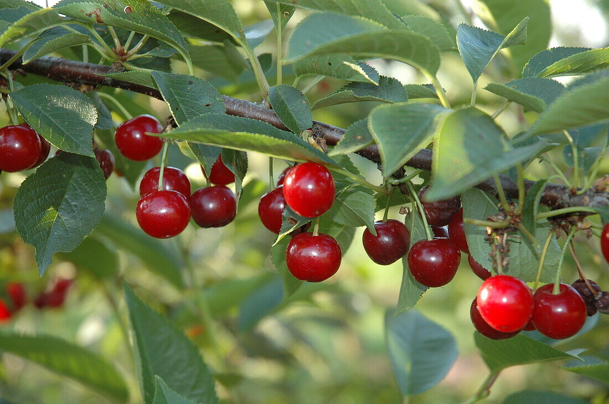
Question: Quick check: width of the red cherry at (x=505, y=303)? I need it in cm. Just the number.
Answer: 2.0

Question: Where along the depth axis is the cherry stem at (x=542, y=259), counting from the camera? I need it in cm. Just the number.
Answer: 31.2

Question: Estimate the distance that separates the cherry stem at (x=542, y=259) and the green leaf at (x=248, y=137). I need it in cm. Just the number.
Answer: 12.4

